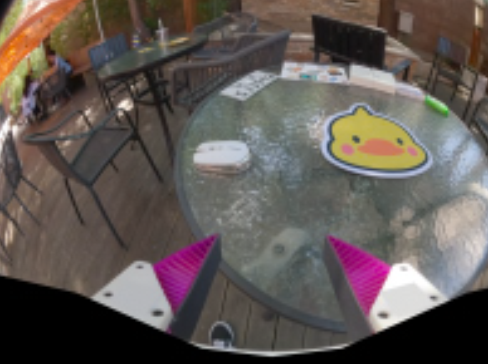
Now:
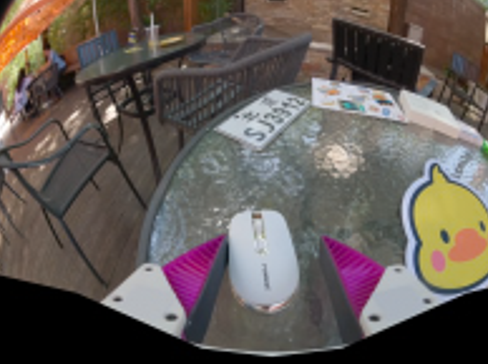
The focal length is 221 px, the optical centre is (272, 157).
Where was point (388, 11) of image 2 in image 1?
[378, 0]
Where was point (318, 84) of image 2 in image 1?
[287, 64]
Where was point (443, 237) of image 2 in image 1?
[355, 139]
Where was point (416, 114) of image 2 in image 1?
[356, 78]
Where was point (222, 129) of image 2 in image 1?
[223, 93]
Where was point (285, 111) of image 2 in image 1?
[261, 82]
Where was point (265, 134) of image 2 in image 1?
[247, 93]
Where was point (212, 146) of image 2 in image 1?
[217, 101]
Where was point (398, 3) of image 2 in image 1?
out of view
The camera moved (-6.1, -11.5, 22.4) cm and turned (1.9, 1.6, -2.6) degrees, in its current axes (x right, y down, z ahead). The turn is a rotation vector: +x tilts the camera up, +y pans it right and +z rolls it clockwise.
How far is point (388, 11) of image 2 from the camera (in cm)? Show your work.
Match in image 1: (378, 0)
Lens distortion: too large to triangulate
Depth by eye ≈ 282.7 cm
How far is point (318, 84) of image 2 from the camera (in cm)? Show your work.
Match in image 1: (287, 64)
Lens distortion: too large to triangulate
Depth by eye ≈ 48.5 cm
